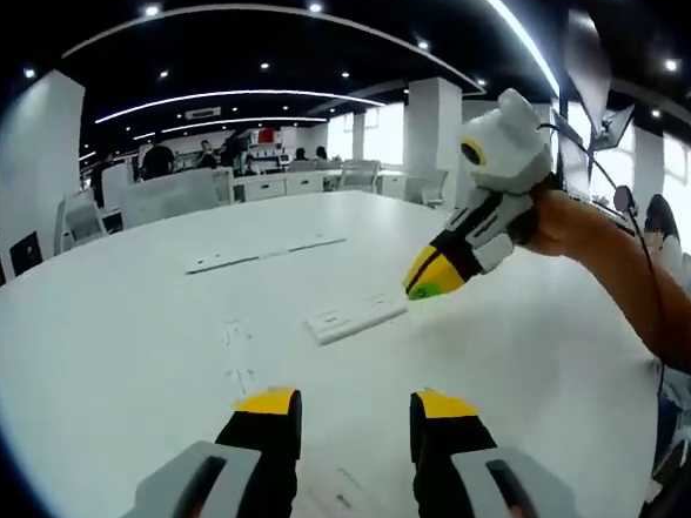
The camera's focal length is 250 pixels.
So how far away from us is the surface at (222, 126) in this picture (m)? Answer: 5.285 meters
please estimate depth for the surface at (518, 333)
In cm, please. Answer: 20.4 centimeters
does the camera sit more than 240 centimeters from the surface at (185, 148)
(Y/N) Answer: Y
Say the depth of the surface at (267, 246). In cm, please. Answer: 42.5 centimeters
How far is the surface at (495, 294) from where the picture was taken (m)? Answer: 0.279 meters
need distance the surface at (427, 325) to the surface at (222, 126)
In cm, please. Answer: 702.1 centimeters
